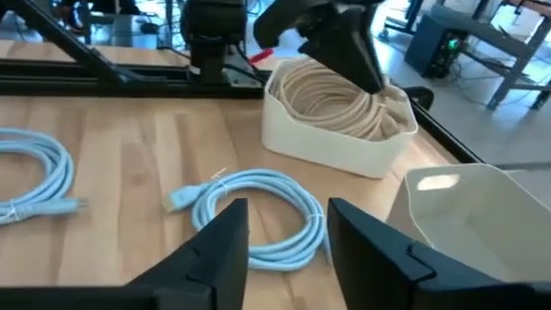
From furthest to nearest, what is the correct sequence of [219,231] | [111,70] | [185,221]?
[111,70] > [185,221] > [219,231]

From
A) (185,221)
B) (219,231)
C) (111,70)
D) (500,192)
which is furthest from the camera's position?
(111,70)

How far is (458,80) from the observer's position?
133.05 inches

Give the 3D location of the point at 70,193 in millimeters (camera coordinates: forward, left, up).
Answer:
(333, 207, -39)

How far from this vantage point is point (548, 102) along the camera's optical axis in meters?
3.370

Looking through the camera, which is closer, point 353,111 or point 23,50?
point 353,111

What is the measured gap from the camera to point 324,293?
0.308 m

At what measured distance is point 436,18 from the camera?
3296 millimetres

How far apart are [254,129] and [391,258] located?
0.432 metres

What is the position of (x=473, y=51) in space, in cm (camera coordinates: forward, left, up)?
(340.6, -194.0, 101.4)

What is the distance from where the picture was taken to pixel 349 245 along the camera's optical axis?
0.094 meters

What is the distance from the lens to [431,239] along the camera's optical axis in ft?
1.279

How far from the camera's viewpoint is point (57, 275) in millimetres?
267

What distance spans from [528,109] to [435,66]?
886 mm

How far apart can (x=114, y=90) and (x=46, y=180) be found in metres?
0.199

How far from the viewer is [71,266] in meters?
0.274

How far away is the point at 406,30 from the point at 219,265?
454.5cm

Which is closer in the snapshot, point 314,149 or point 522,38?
point 314,149

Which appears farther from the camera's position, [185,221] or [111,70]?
[111,70]

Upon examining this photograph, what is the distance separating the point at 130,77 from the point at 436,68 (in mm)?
3460

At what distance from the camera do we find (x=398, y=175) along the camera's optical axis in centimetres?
47.9

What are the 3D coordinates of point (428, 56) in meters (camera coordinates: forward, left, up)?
(3.319, -1.463, 0.940)

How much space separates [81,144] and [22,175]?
0.072 m
